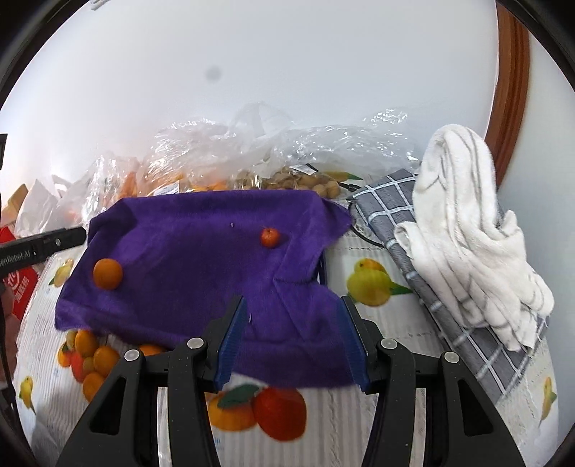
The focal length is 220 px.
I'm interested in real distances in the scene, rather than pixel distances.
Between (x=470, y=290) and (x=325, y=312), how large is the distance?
0.143m

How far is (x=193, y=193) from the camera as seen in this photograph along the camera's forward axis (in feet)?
0.957

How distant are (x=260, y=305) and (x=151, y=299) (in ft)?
0.416

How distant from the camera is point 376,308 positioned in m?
0.207

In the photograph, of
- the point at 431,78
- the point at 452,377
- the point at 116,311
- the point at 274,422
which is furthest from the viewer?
the point at 431,78

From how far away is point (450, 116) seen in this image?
29.1 cm

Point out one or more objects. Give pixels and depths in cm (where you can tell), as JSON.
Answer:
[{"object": "tablecloth", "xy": [398, 320], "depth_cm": 19.5}, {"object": "small red fruit", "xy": [270, 237], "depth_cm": 25.1}, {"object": "orange mandarin", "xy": [107, 273], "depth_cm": 19.7}, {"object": "purple towel", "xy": [201, 251], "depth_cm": 25.7}, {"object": "grey checked cloth", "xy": [474, 352]}]

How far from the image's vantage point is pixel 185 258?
24.9 centimetres

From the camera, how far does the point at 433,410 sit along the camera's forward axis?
0.049 m

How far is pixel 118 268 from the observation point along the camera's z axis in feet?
0.721

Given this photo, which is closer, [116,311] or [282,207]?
[116,311]

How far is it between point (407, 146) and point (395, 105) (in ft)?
0.490

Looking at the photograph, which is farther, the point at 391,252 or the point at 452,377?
the point at 391,252

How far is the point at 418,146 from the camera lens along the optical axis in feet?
1.120

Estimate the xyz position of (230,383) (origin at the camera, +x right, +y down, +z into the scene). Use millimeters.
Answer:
(-52, 119, 158)

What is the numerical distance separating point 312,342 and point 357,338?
0.254ft

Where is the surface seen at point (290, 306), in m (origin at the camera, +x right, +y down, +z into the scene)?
(0.000, 0.059, 0.203)

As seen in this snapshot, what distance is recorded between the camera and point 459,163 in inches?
6.87
